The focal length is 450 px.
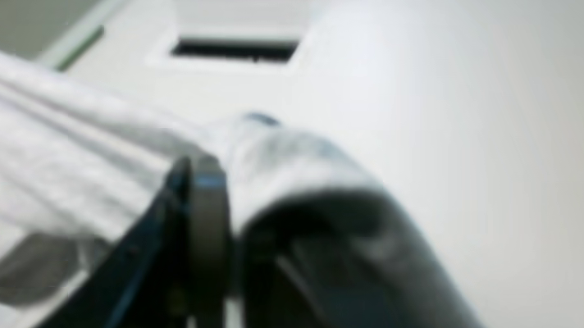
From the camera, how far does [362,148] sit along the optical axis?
0.420 metres

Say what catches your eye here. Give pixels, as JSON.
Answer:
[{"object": "shirt", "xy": [12, 134]}]

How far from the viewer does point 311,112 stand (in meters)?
0.457

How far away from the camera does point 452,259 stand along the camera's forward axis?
342 mm

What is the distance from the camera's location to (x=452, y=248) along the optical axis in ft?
1.141
